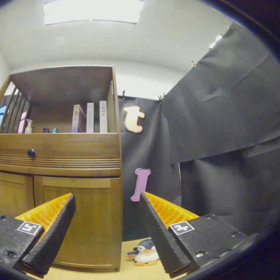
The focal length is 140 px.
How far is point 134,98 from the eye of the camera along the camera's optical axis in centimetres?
130.2

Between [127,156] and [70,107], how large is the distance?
60.7cm

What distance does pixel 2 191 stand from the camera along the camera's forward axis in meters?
0.220

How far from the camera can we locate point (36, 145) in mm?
321

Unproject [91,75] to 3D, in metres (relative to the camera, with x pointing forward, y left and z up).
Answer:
(0.618, 0.245, 0.413)

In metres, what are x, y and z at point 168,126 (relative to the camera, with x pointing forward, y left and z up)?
(1.220, -0.271, 0.146)

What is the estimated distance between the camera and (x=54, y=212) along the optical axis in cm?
8.2

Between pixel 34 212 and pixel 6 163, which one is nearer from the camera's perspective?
pixel 34 212

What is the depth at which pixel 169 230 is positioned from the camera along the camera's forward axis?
0.073 m

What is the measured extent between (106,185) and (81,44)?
214.7 cm

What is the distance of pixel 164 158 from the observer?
112.2cm

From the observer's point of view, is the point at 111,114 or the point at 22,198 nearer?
the point at 22,198

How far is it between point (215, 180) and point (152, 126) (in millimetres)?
763

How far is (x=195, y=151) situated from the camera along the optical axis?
2.755 ft

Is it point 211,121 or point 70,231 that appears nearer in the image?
point 70,231

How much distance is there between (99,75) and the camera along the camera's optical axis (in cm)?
63.2

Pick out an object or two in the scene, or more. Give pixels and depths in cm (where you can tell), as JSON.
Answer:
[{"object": "cabinet", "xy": [52, 155], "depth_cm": 33.0}, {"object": "open shelf", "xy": [61, 116], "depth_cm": 76.6}, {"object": "penguin toy", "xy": [145, 251]}]

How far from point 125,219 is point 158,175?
48.1 centimetres
